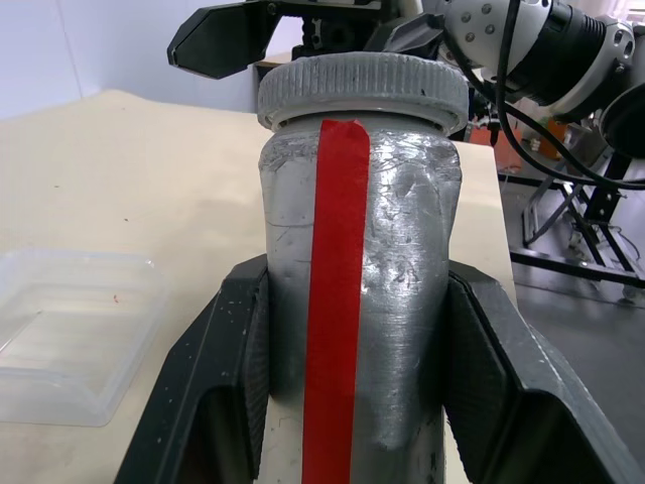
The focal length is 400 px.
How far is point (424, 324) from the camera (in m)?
0.074
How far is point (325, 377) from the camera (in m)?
0.070
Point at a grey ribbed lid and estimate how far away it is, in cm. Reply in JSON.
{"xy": [363, 89], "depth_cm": 7.3}
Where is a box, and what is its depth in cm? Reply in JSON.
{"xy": [71, 338], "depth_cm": 24.8}
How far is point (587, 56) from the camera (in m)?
0.243
